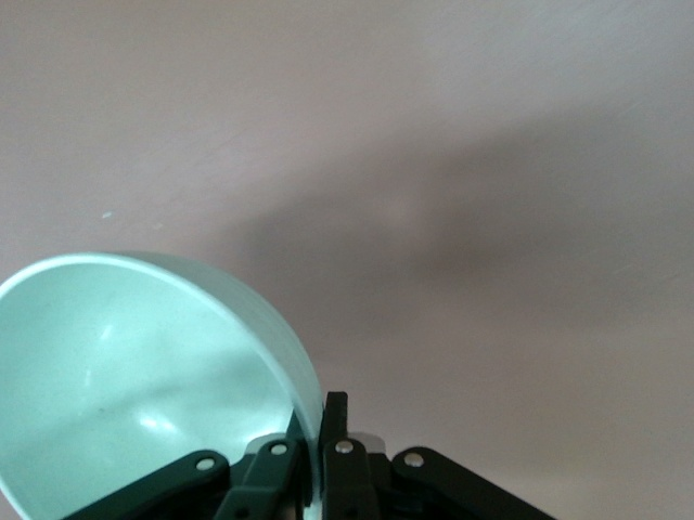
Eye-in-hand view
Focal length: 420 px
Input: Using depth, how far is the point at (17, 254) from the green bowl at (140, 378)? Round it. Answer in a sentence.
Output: It comes to 37 cm.
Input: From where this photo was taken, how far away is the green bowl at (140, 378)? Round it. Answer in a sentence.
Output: Its depth is about 18 cm.
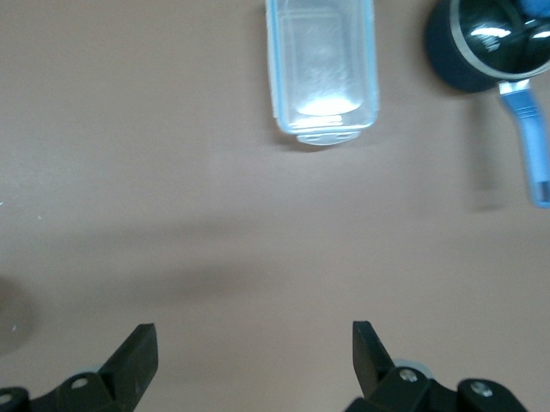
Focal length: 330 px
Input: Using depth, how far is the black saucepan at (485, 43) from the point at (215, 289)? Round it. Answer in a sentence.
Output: It comes to 52 cm.
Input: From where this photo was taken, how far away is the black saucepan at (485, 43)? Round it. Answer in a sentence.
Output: Its depth is about 45 cm.
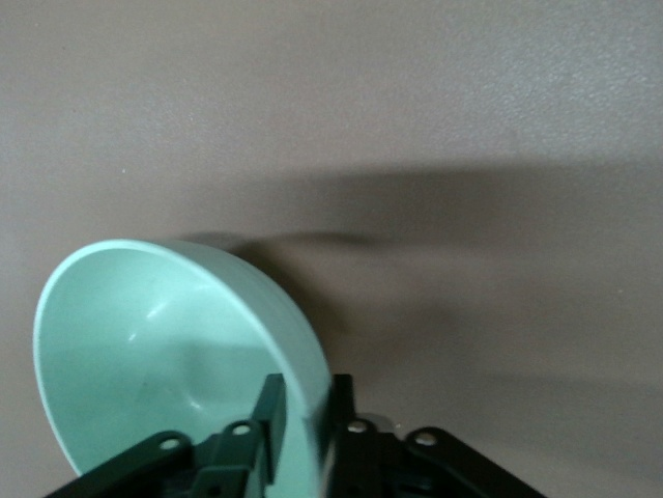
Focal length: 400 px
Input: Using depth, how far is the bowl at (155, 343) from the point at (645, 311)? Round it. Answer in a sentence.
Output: It comes to 20 cm.
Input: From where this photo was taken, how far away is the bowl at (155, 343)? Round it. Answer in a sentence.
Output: Its depth is about 19 cm.
